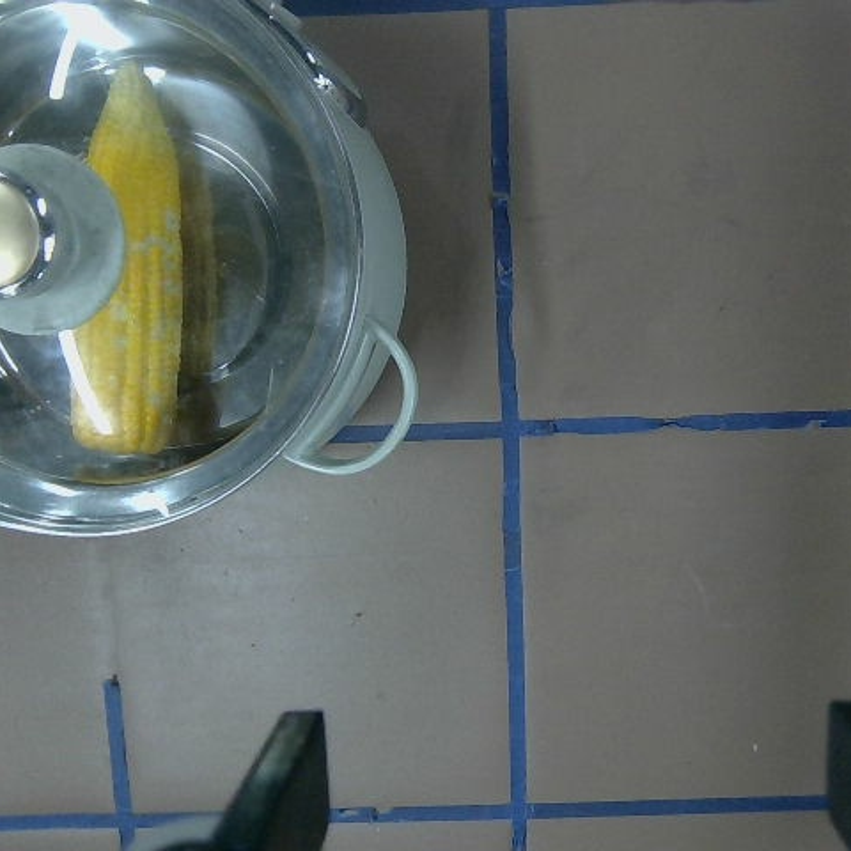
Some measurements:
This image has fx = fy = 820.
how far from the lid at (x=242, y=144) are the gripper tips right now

36.3cm

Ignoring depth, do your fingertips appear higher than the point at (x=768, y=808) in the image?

yes

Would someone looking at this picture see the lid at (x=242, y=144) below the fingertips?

no

